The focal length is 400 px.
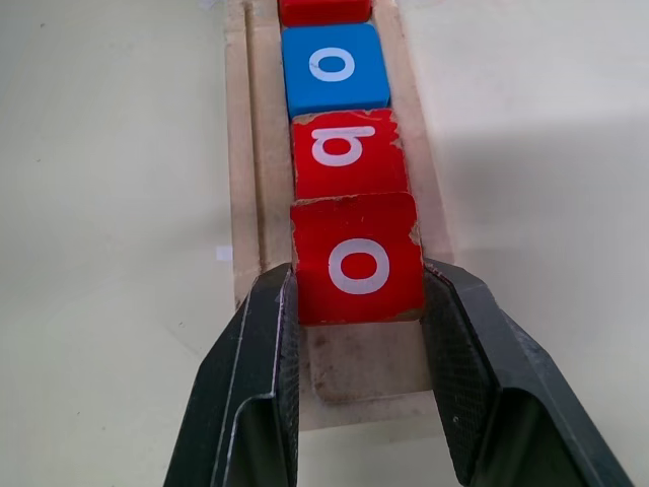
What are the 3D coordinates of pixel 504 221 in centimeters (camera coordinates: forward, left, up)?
(11.5, -5.3, 0.6)

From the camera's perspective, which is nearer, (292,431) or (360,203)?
(292,431)

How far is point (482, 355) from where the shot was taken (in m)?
0.063

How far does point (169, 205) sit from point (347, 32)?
7.7cm

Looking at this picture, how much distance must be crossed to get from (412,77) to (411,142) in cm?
2.4

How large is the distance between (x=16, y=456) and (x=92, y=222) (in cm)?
6.2

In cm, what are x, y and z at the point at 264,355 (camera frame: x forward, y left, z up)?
(6.3, 0.9, -1.8)

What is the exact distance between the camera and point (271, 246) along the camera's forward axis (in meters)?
0.109

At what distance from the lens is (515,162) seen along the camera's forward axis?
0.122m

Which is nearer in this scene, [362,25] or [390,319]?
[390,319]

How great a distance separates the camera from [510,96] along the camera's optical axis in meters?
0.130

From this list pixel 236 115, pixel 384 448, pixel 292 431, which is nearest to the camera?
pixel 292 431

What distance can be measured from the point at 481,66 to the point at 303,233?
0.091m

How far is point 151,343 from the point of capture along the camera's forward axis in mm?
105

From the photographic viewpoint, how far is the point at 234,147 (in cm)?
11.9

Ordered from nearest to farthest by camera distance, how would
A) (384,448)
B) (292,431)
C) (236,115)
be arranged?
(292,431)
(384,448)
(236,115)

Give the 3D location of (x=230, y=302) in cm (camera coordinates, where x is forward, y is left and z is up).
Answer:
(10.8, 2.5, -1.6)

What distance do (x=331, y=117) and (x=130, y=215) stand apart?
6.5 centimetres

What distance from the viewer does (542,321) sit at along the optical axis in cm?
10.6

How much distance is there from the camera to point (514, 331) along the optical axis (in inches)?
2.60

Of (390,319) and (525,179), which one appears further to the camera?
(525,179)

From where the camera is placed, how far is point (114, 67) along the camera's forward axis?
0.436ft
